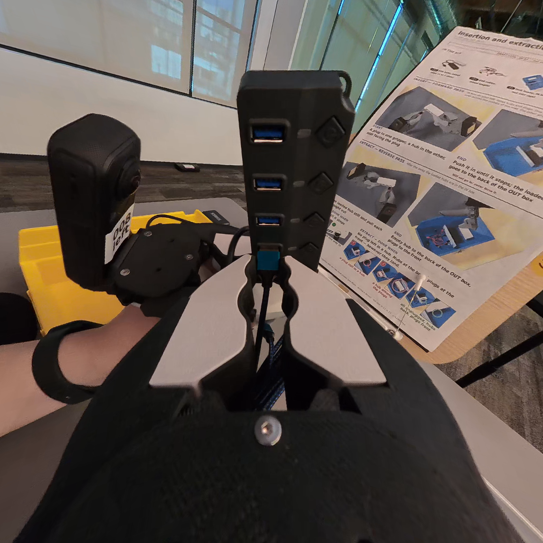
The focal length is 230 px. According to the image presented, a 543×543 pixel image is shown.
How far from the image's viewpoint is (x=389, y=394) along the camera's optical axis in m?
0.061

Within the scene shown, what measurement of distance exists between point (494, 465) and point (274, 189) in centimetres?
56.8

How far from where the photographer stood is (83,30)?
1.805 m

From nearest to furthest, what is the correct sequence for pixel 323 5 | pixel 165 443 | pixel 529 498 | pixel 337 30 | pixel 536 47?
pixel 165 443
pixel 536 47
pixel 529 498
pixel 323 5
pixel 337 30

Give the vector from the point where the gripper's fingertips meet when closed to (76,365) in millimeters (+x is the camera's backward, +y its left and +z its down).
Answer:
(-38, 156, 83)

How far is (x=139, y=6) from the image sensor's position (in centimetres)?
193.0

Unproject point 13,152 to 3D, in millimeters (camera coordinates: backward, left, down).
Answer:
(-1883, 2135, -985)

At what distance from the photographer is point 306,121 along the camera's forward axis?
3.62 inches

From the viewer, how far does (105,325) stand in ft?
0.643

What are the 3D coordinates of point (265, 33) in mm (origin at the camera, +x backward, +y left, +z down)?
(-2634, 64, -2748)

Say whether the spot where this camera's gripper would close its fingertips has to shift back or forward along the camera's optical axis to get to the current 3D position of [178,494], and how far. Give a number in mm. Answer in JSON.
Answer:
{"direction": "back", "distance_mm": 104}

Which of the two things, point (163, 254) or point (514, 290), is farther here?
point (514, 290)

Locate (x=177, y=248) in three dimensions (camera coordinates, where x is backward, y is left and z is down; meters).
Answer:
(-0.175, 0.072, -0.017)

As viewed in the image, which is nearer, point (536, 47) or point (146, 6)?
point (536, 47)

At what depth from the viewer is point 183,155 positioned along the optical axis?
2.844 m

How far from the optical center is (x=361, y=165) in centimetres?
36.8

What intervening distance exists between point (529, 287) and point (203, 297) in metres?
0.370

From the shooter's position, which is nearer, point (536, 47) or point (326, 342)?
point (326, 342)

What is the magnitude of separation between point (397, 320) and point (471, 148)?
25.0 cm

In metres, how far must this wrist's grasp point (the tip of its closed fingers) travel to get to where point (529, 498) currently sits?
0.565

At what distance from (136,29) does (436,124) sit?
9.536ft

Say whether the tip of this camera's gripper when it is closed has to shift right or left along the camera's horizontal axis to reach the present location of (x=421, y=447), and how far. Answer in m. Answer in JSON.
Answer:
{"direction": "right", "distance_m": 0.035}

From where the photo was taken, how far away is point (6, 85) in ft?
5.501

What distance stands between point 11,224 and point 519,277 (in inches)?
32.75

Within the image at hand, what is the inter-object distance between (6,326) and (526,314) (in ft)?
12.937

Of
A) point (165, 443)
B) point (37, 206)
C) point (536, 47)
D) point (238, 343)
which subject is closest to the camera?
point (165, 443)

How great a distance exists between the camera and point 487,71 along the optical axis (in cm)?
32.2
